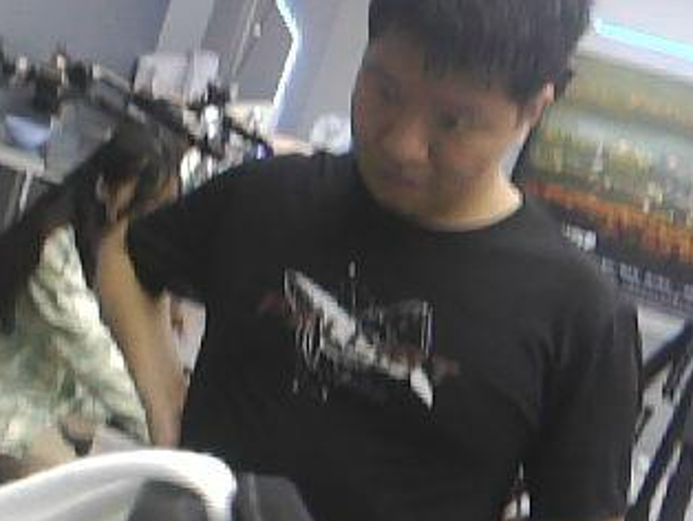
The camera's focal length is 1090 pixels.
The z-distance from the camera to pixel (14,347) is 2.312 m.
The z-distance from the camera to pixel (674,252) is 4.928 m.
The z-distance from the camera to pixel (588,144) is 4.971 m.
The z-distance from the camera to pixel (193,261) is 1.163 m.
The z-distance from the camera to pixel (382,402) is 1.004 m.
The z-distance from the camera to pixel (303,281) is 1.029 m.
